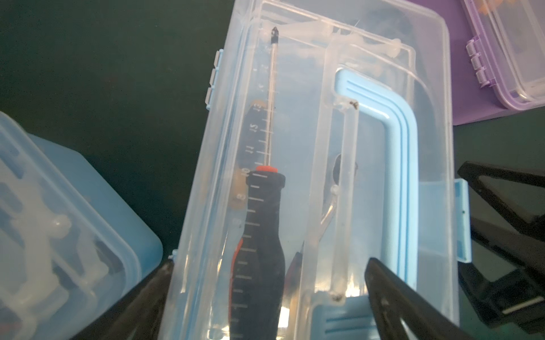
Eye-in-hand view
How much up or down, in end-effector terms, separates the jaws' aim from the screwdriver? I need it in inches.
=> 0.2 inches up.
